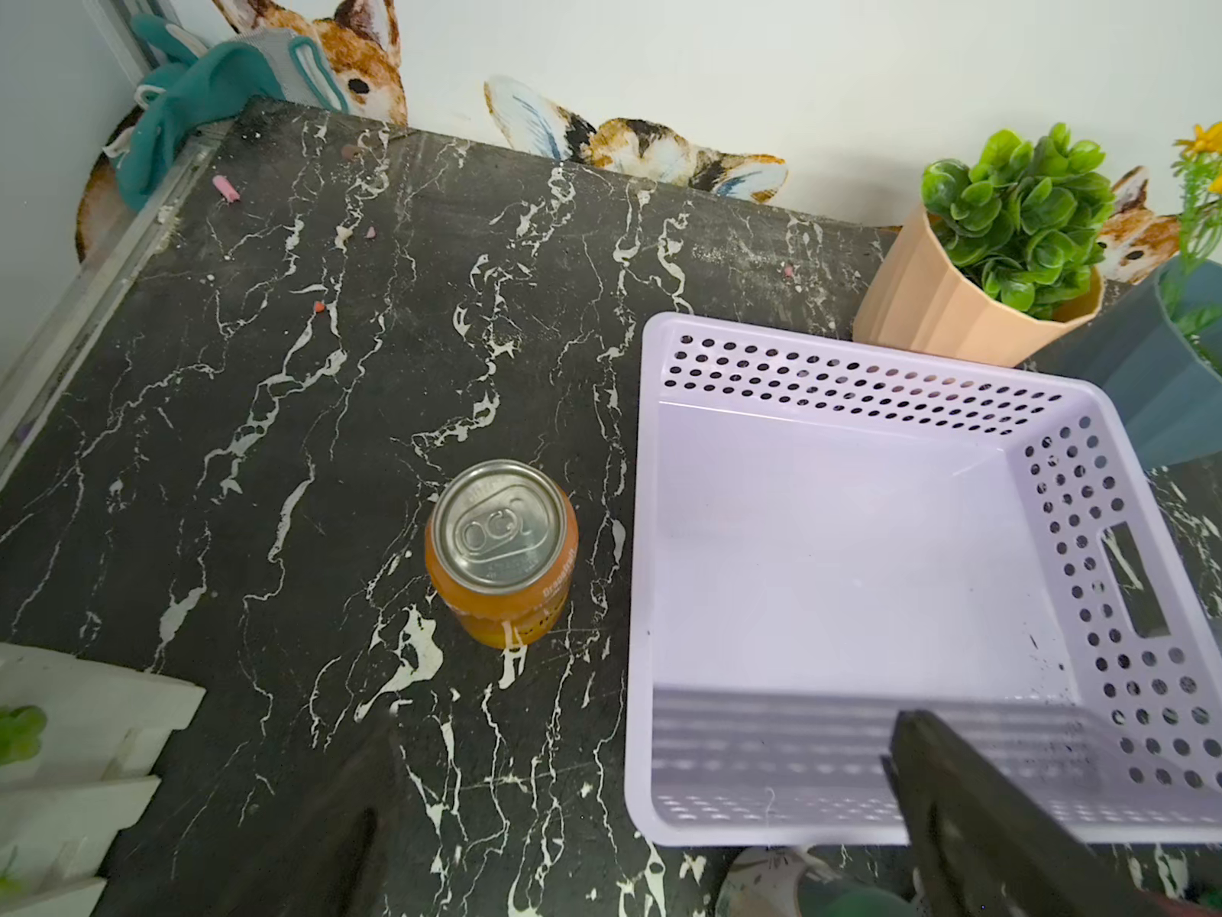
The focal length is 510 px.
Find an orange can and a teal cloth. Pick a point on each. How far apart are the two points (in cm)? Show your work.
Orange can: at (502, 552), depth ~ 20.6 cm
Teal cloth: at (189, 97), depth ~ 39.7 cm
Gap across the image ~ 41.8 cm
Depth gap = 39.7 - 20.6 = 19.1 cm
Straight-line distance = sqrt(gap across the image**2 + depth gap**2) = sqrt(41.8**2 + 19.1**2) = 46.0 cm
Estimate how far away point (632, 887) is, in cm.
26.0
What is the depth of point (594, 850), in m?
0.26
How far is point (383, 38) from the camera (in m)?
0.43
